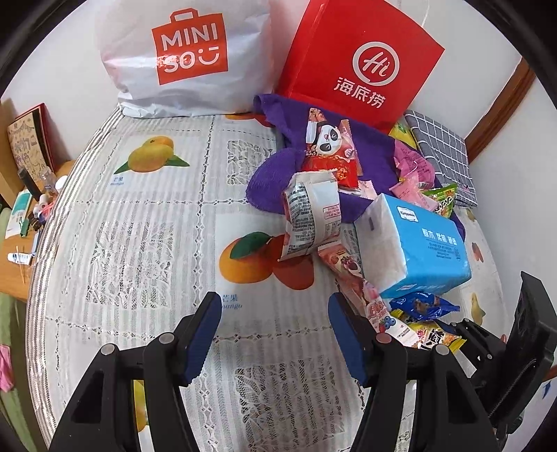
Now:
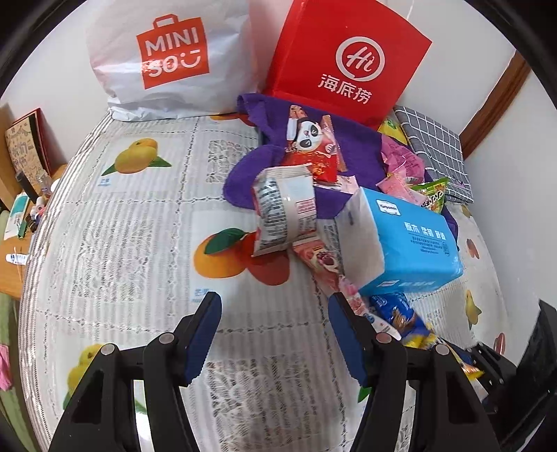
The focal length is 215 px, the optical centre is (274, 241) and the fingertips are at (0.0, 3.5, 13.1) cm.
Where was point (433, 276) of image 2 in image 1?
[446, 280]
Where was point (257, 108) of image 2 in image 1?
[274, 109]
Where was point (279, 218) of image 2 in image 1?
[307, 223]
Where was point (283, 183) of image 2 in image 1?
[311, 188]
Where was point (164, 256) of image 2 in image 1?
[187, 260]
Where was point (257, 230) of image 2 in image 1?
[284, 235]
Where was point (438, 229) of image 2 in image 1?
[450, 235]
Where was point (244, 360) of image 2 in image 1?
[273, 365]
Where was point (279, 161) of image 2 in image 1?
[300, 164]
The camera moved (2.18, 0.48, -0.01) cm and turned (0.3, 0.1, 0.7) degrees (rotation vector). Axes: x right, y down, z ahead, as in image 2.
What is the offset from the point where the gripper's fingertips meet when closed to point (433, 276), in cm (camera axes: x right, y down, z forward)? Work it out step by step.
In image 1: (446, 280)
Lens distortion: too large to triangulate
Depth by eye ≈ 17.3 cm
Right of the camera ≈ 16.4 cm
Down from the camera ≈ 3.6 cm
Offset = (right, down, depth) - fingertips = (16.4, 3.6, 17.3) - (0.0, 3.5, 13.1) = (16.4, 0.1, 4.2) cm
Would the fingertips close on that exact spot? no
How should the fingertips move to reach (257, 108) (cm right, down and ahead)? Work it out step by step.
In image 1: (274, 109)
Lens distortion: too large to triangulate
Depth by eye ≈ 25.9 cm
Right of the camera ≈ -2.4 cm
Down from the camera ≈ -18.9 cm
Offset = (right, down, depth) - fingertips = (-2.4, -18.9, 25.9) - (0.0, 3.5, 13.1) = (-2.4, -22.4, 12.8) cm
Would the fingertips close on that exact spot? no
